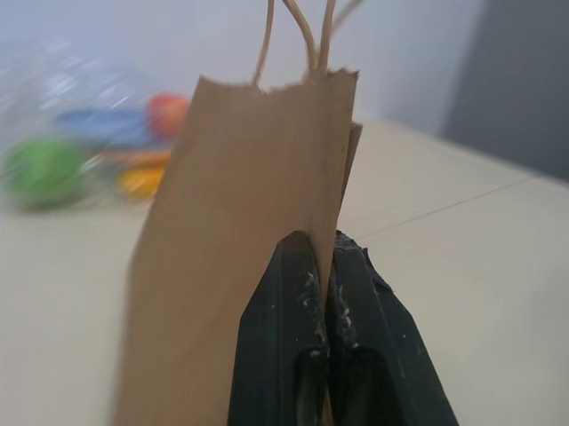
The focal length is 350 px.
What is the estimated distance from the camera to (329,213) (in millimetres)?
78

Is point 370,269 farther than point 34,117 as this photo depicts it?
No

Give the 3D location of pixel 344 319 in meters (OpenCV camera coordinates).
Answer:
(0.010, 0.019, 0.061)

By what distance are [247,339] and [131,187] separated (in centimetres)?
40.6

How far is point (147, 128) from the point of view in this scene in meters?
0.48

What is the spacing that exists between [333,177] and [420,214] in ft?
1.46

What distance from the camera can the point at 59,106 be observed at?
1.440 feet

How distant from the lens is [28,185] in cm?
36.7

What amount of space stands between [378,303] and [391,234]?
383 mm

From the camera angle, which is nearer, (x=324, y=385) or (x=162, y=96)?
(x=324, y=385)

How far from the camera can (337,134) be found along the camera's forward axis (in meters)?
0.08

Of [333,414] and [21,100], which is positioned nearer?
[333,414]

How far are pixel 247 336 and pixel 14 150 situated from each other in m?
0.43

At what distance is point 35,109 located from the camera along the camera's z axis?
0.42 m

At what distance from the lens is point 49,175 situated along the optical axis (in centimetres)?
37.2

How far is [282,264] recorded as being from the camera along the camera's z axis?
7.1 centimetres

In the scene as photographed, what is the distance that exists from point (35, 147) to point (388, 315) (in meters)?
0.43

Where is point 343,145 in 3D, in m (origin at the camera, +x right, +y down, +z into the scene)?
(0.012, -0.015, 0.077)

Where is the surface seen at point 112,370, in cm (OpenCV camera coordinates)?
(-11.3, 10.2, 22.1)

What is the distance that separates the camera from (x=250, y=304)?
66 mm
